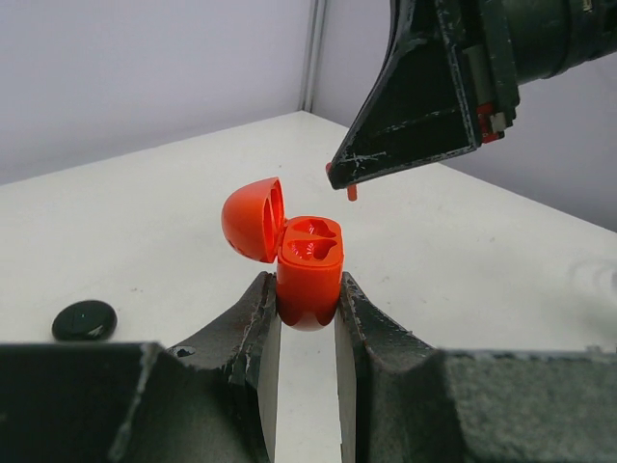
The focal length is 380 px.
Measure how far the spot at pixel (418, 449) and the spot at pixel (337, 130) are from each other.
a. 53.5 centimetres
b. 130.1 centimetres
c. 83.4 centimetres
c
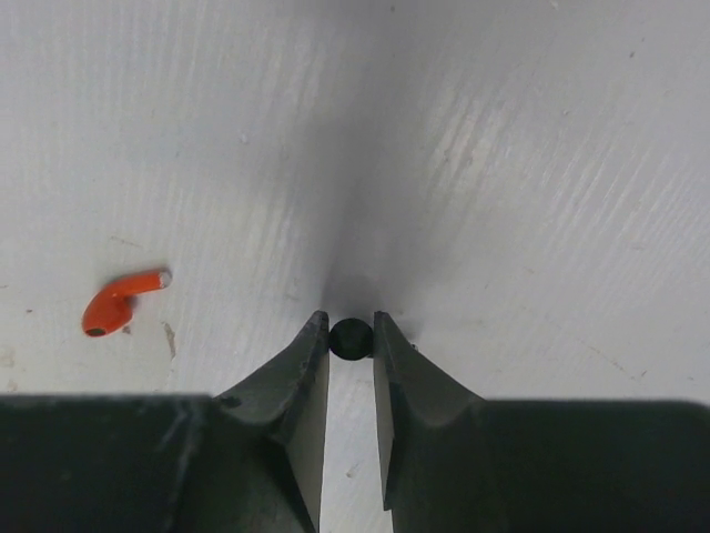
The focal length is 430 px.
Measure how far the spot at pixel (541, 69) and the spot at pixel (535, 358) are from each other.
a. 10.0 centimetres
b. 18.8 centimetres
a
